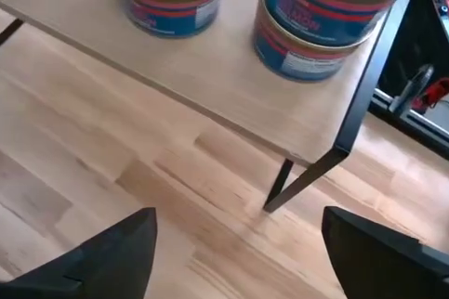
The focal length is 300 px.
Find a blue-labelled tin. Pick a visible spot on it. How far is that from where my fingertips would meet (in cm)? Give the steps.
Where the fingertips would meet: at (245, 219), depth ≈ 10.9 cm
Blue-labelled tin: at (304, 60), depth ≈ 21.3 cm
Ahead = object depth - fingertip depth = 21.3 - 10.9 = 10.4 cm
Right of the fingertips ≈ 5.2 cm
Down from the fingertips ≈ -9.5 cm
Distance = √(ahead² + right² + down²) = √(10.4² + 5.2² + (-9.5)²) = 15.0 cm
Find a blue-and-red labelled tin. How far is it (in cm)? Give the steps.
Position in the image: (169, 18)
Edges: (131, 18), (214, 18)
Size in pixels = 214 - 131 = 83 px
Actual size ≈ 6.4 cm
Depth = focal length · actual size / size in pixels = 300 · 6.4 / 83 = 23.1 cm
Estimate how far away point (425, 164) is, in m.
0.395
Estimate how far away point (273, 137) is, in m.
0.220
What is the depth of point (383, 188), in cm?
37.8
